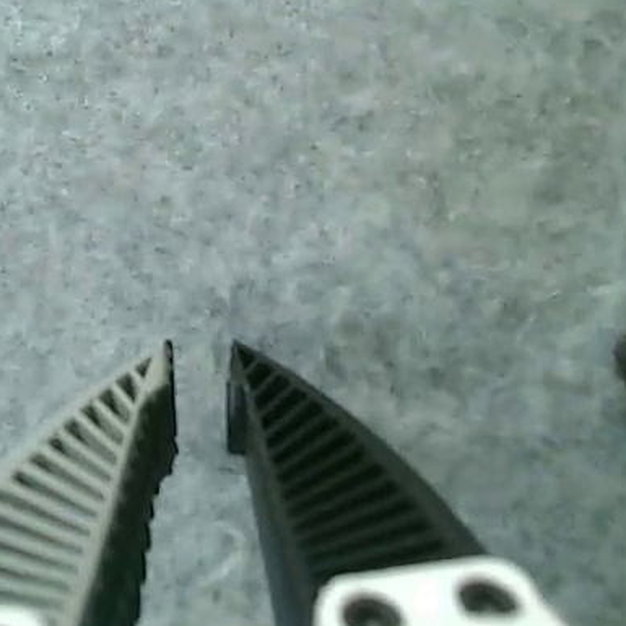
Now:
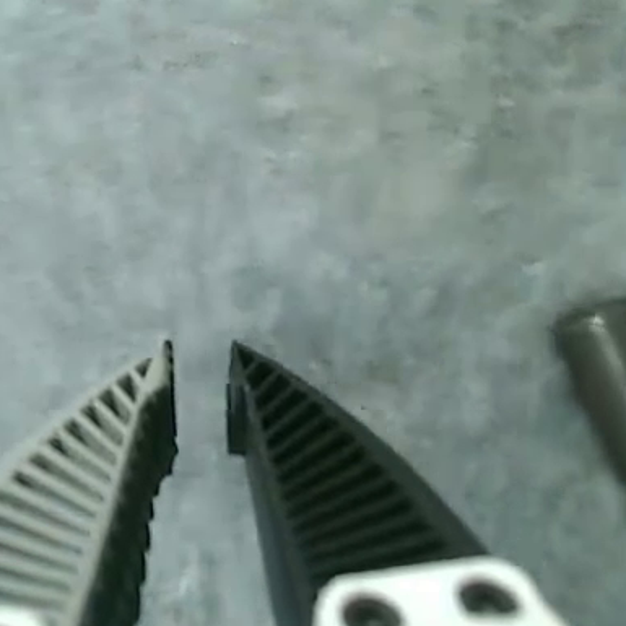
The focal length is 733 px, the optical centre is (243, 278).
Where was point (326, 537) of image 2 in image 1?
on the gripper
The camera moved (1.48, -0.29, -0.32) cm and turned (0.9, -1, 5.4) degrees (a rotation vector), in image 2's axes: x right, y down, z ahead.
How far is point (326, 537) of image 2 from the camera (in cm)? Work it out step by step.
Match in image 1: it moves with the camera, so can't triangulate
Estimated depth ~ 8.8 cm
